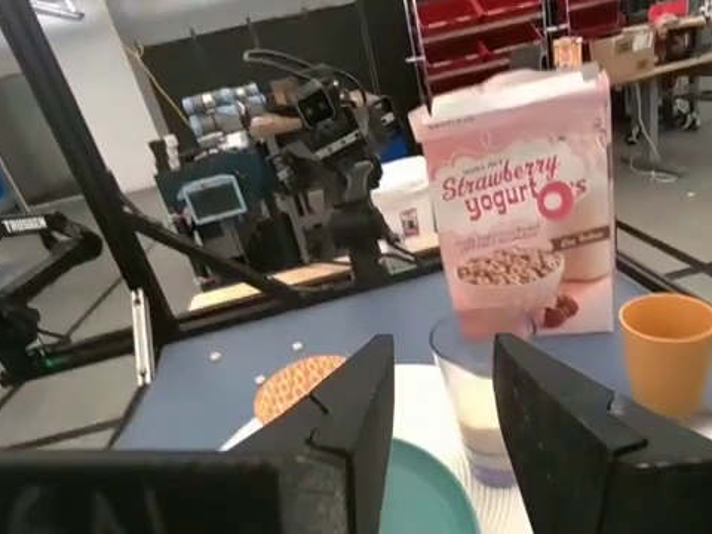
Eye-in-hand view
**Question:** What depth does the camera see the spot at (475,33) at?
(1) 4.258 metres
(2) 0.778 metres
(3) 1.371 metres
(4) 2.416 metres
**Answer:** 1

**Question:** Tell me the distance from the camera to the spot at (114,61).
(1) 4.894 metres
(2) 17.775 metres
(3) 9.327 metres
(4) 33.876 metres
**Answer:** 1

**Question:** distance camera the spot at (224,137)
(1) 4.086 metres
(2) 2.758 metres
**Answer:** 2

**Question:** What's the distance to the spot at (592,155) from the camera position?
(1) 0.476 metres
(2) 0.666 metres
**Answer:** 1

**Question:** Are the camera and the spot at (359,126) less than 1.2 metres apart?
(1) No
(2) Yes
**Answer:** 2

**Question:** For this image, determine the depth of the spot at (552,212).
(1) 0.508 metres
(2) 0.897 metres
**Answer:** 1

**Question:** What is the true 3D distance from the spot at (475,33) to the spot at (592,155)?
(1) 8.680 metres
(2) 1.100 metres
(3) 2.190 metres
(4) 4.360 metres
**Answer:** 4

